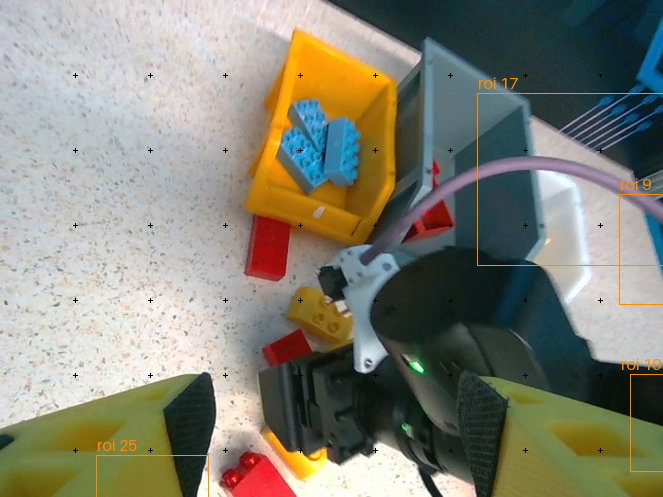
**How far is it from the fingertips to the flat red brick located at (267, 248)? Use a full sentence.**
The straight-line distance between the gripper tips and the flat red brick located at (267, 248) is 26.8 cm.

